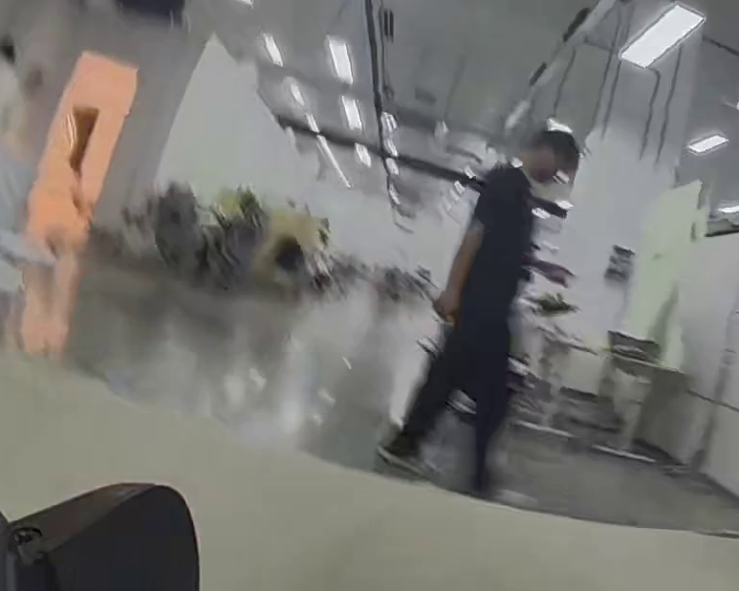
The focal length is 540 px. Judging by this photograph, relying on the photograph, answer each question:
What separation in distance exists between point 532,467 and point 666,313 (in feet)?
5.189

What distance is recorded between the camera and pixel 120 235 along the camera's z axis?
21.672ft

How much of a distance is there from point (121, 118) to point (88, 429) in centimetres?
692.2

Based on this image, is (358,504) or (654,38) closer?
(358,504)

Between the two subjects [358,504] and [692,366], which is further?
[692,366]

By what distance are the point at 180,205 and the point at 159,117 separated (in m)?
1.400

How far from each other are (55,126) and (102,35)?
1387 millimetres

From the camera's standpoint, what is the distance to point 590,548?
0.872 meters

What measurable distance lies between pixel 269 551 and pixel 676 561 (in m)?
0.725

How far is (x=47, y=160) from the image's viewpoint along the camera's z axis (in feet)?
21.494

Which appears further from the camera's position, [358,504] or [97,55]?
[97,55]

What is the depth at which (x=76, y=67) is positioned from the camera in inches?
258.58

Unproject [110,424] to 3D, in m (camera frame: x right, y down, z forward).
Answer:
(-0.457, 0.226, 0.887)

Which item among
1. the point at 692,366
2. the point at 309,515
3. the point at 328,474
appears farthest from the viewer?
the point at 692,366

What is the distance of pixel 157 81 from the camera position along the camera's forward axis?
6621mm

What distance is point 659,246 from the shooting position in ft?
12.990

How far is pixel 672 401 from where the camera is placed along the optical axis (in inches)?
146.91

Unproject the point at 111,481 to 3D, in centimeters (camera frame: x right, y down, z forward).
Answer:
(-36.9, 26.0, 69.9)

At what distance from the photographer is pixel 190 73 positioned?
21.678 feet

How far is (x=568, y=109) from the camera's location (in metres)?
6.840

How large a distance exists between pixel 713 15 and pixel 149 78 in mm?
7471

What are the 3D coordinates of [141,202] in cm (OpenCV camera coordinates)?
(-294.9, -108.9, 659.6)

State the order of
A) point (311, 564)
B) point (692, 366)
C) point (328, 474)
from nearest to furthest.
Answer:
1. point (311, 564)
2. point (328, 474)
3. point (692, 366)
